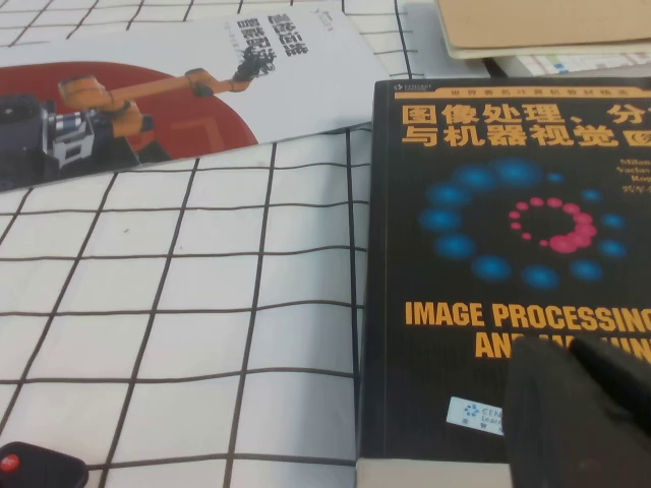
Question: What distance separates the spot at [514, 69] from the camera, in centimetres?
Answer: 42 centimetres

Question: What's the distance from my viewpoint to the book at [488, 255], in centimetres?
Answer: 26 centimetres

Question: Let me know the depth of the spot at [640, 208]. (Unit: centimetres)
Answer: 28 centimetres

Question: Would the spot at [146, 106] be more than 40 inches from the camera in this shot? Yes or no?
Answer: No

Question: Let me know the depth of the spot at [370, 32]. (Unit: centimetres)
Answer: 51 centimetres

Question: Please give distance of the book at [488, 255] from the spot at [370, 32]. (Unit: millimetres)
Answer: 315 millimetres

